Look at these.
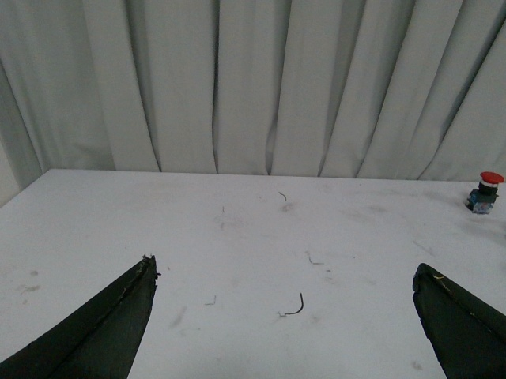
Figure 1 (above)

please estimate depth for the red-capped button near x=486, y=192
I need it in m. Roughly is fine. about 0.59m
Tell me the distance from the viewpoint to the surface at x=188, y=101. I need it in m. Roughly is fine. about 0.58m
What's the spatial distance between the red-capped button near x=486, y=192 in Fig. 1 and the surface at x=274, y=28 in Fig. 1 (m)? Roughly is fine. about 0.49m
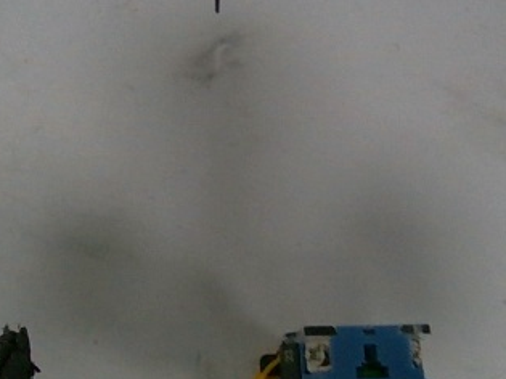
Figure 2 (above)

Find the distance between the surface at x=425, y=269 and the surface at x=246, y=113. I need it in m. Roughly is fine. about 0.09m
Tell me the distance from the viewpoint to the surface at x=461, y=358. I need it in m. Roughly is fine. about 0.24m
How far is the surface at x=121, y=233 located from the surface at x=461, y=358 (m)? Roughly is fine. about 0.13m
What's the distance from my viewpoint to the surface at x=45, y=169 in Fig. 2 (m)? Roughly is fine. about 0.24m
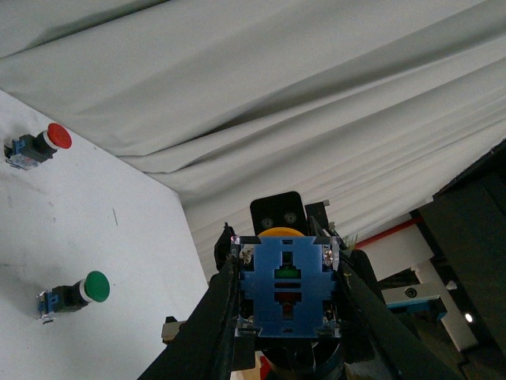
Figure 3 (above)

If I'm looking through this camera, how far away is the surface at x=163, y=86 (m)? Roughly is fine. about 0.54m
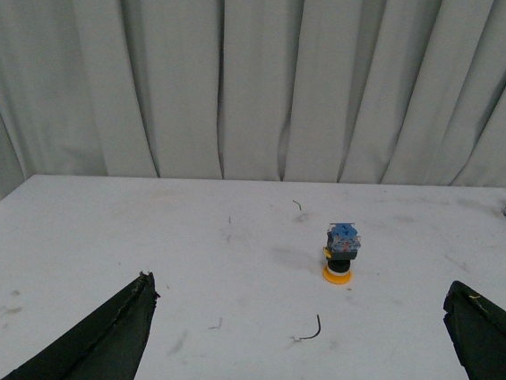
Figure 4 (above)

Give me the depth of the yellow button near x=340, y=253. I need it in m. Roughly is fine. about 0.44m
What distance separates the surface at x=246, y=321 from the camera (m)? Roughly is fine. about 0.40m
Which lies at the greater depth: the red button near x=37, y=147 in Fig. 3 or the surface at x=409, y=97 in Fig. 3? the surface at x=409, y=97 in Fig. 3
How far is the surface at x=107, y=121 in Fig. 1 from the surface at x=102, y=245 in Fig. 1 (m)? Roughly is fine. about 0.25m
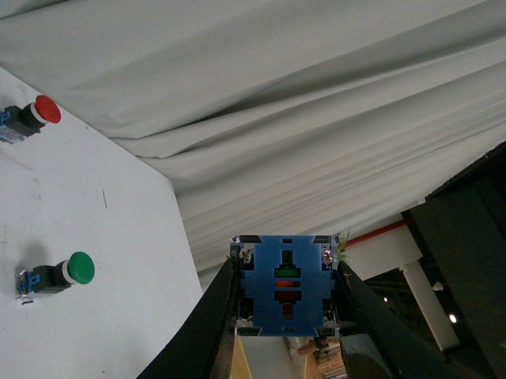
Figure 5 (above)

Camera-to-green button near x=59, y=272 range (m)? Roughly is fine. about 0.35m
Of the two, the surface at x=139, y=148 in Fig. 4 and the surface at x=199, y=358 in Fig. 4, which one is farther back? the surface at x=139, y=148 in Fig. 4
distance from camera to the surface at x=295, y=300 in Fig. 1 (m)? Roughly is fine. about 0.41m
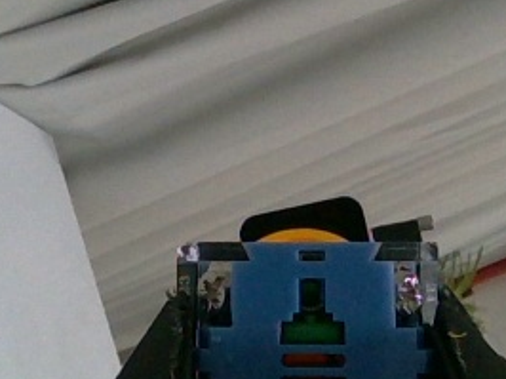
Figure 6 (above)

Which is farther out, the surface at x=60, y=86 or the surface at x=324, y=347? the surface at x=60, y=86
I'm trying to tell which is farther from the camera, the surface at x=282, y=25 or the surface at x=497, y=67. the surface at x=497, y=67
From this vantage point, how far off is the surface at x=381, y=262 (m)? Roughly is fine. about 0.09m
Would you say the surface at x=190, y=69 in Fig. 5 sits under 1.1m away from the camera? yes
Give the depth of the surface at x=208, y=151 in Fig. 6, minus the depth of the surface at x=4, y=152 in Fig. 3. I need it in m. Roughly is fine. 0.59m
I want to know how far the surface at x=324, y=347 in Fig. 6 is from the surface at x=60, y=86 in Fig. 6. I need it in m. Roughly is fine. about 0.75m
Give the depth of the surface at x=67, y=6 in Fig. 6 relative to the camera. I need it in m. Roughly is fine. about 0.68m
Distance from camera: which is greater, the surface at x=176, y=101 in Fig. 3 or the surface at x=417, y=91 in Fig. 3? the surface at x=417, y=91 in Fig. 3
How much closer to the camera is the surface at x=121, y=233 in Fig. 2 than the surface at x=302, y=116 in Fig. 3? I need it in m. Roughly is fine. 0.54m
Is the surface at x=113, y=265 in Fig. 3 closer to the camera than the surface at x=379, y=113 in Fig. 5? yes
